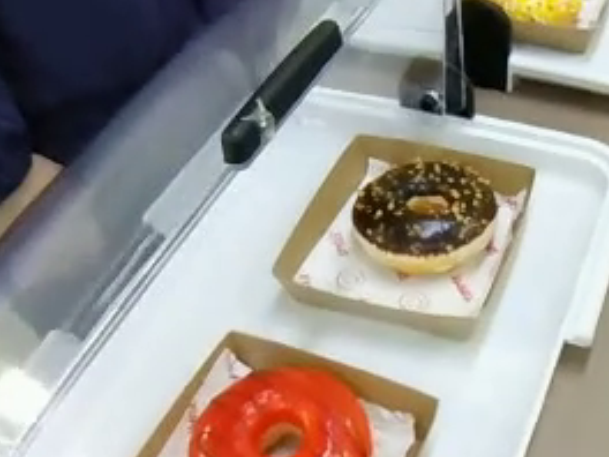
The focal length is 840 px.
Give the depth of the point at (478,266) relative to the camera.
Approx. 52.6 centimeters.
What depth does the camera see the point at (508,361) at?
Approx. 47.4 centimeters.
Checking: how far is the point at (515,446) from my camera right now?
Approx. 43.1 centimeters.
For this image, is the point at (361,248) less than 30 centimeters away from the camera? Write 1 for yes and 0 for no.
0
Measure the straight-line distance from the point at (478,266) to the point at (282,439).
Approx. 17.8 centimeters.
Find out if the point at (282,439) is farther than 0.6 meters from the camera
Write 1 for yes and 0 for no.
0
